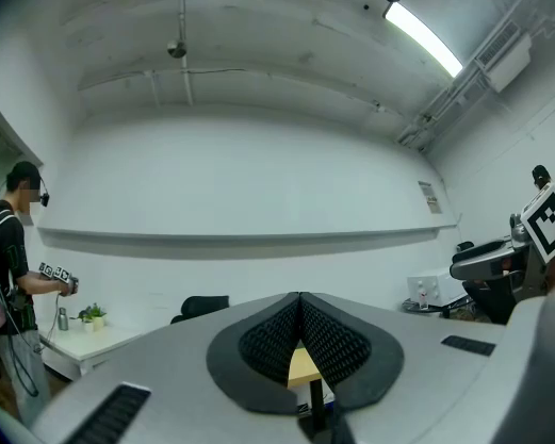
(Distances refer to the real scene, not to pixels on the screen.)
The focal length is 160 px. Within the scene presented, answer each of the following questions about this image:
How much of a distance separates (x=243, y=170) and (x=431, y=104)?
291.1 centimetres

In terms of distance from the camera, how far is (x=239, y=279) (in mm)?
1198

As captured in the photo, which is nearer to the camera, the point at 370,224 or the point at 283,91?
the point at 370,224

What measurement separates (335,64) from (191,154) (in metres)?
1.866

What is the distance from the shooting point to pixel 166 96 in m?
1.451

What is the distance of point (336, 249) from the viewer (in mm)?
1414

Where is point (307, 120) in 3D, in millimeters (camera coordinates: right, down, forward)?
(355, -1300, 1810)

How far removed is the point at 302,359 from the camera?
690 mm

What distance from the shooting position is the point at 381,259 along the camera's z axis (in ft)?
4.783

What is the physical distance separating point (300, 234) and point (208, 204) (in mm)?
749

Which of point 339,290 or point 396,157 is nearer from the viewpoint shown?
point 339,290

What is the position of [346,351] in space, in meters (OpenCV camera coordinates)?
(0.032, 0.065, 0.063)

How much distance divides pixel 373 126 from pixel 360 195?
54.79 inches

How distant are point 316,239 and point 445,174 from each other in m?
3.067

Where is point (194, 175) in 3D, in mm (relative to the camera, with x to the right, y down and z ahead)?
(-701, -381, 1262)

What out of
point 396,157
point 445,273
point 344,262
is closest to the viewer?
point 445,273

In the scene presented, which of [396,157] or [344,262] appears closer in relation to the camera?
[344,262]

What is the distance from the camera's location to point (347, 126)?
1972mm

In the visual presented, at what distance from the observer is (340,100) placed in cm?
161.1

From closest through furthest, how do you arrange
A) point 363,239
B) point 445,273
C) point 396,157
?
point 445,273
point 363,239
point 396,157

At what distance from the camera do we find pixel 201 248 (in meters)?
1.231

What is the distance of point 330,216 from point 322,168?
536mm

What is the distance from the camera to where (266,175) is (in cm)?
138.1
